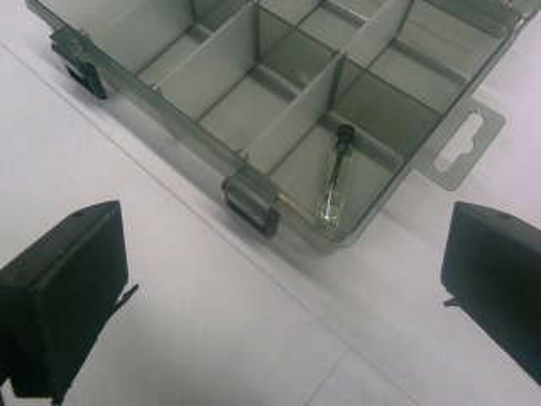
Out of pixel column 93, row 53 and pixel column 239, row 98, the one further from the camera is pixel column 239, row 98.
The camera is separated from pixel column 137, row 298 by 0.161 m.
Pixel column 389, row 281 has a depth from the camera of 0.164 m.
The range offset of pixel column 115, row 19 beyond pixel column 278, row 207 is 0.028 m.
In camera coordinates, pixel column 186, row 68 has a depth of 0.155 m.
